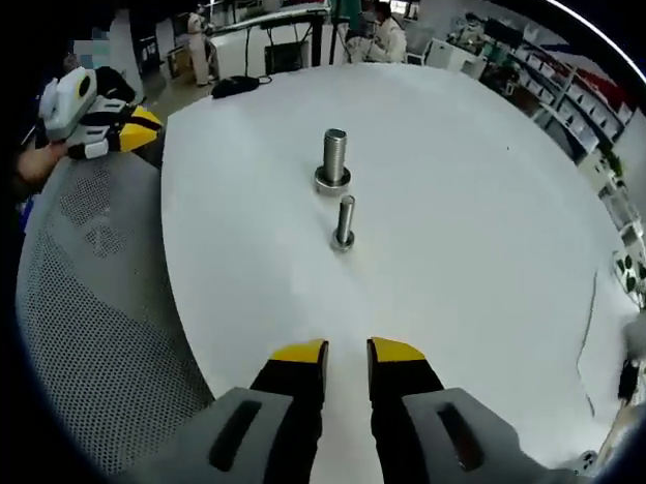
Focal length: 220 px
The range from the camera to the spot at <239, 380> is 135 mm.
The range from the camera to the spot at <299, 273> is 180 mm.
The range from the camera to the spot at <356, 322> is 159 mm.
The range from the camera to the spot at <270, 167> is 243 mm.
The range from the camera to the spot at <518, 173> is 263 mm.
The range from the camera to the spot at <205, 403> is 126 mm.
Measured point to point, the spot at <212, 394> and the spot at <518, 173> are 526 mm apart.
